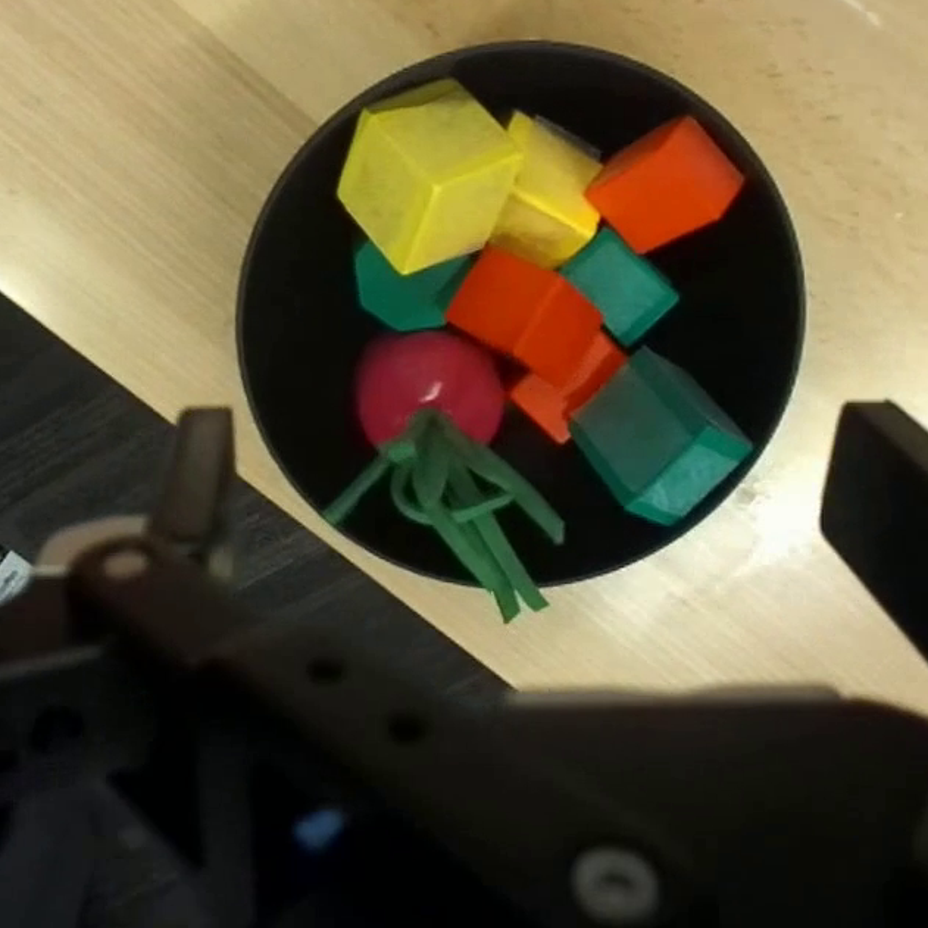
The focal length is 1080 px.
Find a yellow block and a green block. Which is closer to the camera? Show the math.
Yellow block: pixel (433, 159), depth ≈ 31.1 cm
Green block: pixel (609, 272), depth ≈ 34.2 cm
Comparison: 31.1 < 34.2
Closer: yellow block
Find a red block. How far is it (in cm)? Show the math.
Location: (524, 313)
Opposite edges: (467, 276), (588, 349)
Span in the image = √((588 − 467)² + (349 − 276)²) = 141 px
Actual span ≈ 4.5 cm
Depth = focal length × actual span ÷ span in the image = 1080 × 4.5 ÷ 141 = 34.5 cm
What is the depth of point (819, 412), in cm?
39.9
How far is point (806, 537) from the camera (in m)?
0.409
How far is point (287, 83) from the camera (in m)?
0.383
